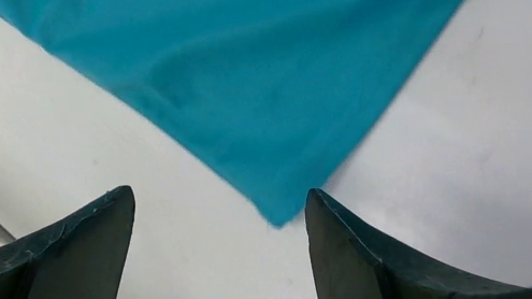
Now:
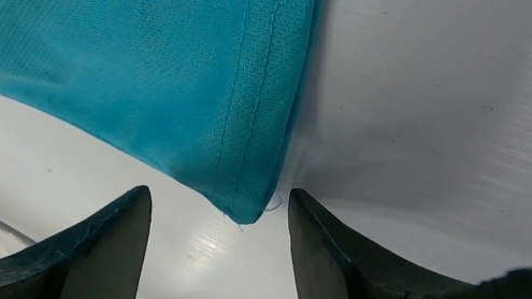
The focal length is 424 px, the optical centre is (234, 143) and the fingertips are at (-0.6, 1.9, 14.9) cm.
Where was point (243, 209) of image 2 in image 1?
[283, 214]
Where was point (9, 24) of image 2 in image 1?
[182, 63]
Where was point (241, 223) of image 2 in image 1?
[277, 225]
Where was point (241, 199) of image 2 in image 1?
[285, 207]
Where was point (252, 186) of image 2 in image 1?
[298, 197]
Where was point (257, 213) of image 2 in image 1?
[289, 218]
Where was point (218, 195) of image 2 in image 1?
[269, 203]
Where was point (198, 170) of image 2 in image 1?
[267, 184]
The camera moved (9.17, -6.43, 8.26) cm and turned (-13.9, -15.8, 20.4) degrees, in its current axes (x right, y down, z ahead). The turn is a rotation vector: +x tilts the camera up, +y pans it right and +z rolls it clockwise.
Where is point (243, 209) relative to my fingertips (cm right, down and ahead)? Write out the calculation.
Match in image 1: (283, 214)
Lens distortion: small
Corrected for the turn = (283, 214) rotated by (13.9, 15.8, -20.4) degrees = (411, 68)
Shift in x = 411 - 243 = 168 px
Pixels from centre = 411 - 234 = 177 px
Depth = (focal length * move right - pixels from centre * move ahead) / shift = (424 * 9.17 - 177 * 8.26) / 168 = (3888.08 - 1462.02) / 168 = 2426.06 / 168 = 14.4 cm
Right of the camera = (x - centre x) * depth / focal length = (243 - 234) * 14.4 / 424 = 0.3 cm
Down from the camera = (y - centre y) * depth / focal length = (209 - 143) * 14.4 / 424 = 2.2 cm
From the fingertips = (right, down, depth) - fingertips = (0.3, 2.2, 14.4) - (-0.6, 1.9, 14.9) = (0.9, 0.3, -0.5) cm
Between the fingers? yes
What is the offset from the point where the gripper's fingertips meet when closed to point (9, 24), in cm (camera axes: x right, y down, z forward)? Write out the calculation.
Match in image 1: (182, 63)
Lens distortion: small
Corrected for the turn = (182, 63) rotated by (13.9, 15.8, -20.4) degrees = (252, -44)
Shift in x = 252 - 9 = 243 px
Pixels from centre = 252 - 234 = 18 px
Depth = (focal length * move right - pixels from centre * move ahead) / shift = (424 * 9.17 - 18 * 8.26) / 243 = (3888.08 - 148.68) / 243 = 3739.4 / 243 = 15.4 cm
Right of the camera = (x - centre x) * depth / focal length = (9 - 234) * 15.4 / 424 = -8.2 cm
Down from the camera = (y - centre y) * depth / focal length = (24 - 143) * 15.4 / 424 = -4.3 cm
From the fingertips = (right, down, depth) - fingertips = (-8.2, -4.3, 15.4) - (-0.6, 1.9, 14.9) = (-7.6, -6.2, 0.5) cm
Between the fingers? no
